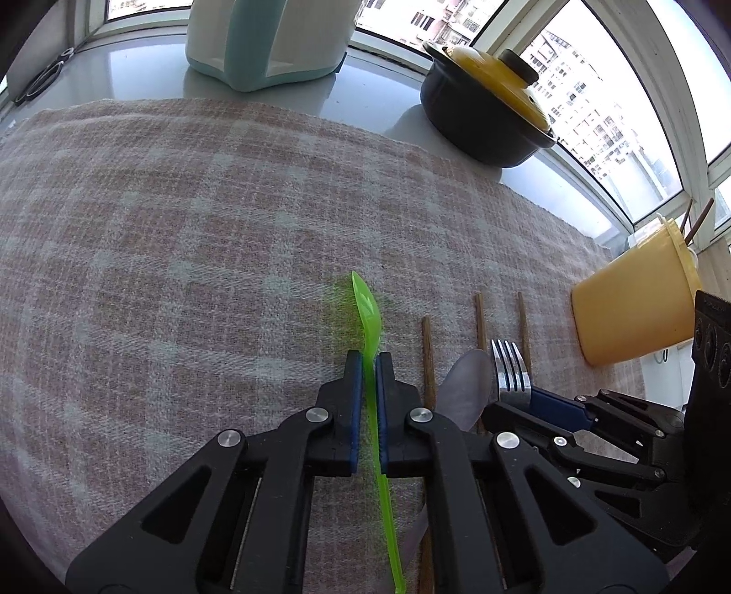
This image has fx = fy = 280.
Q: Depth to the spot at pixel (268, 161), please. (in metres)
A: About 0.155 m.
Q: If I'm looking through this camera, how far away is the spot at pixel (483, 332)? (in metres)
A: About 0.166 m.
Q: Which is farther out, the spot at pixel (334, 217) or the spot at pixel (144, 428)?
A: The spot at pixel (334, 217).
